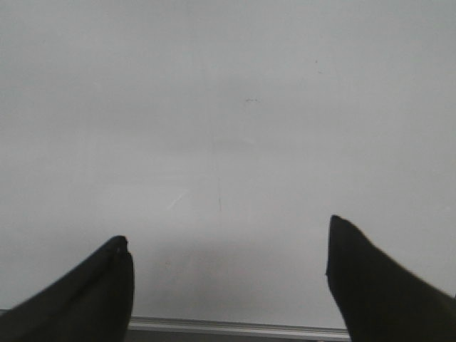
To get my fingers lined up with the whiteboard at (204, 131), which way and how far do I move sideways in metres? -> left 0.021 metres
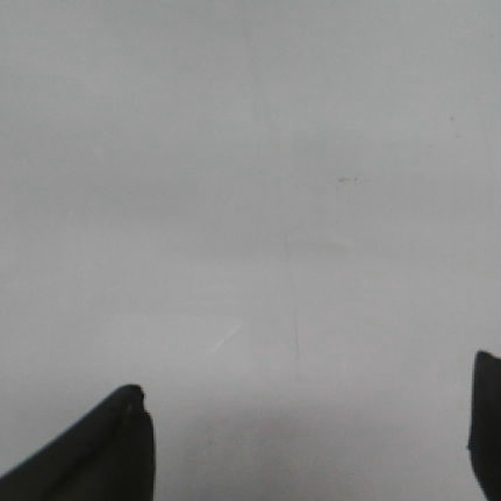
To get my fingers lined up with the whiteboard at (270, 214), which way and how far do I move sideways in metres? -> left 0.021 metres
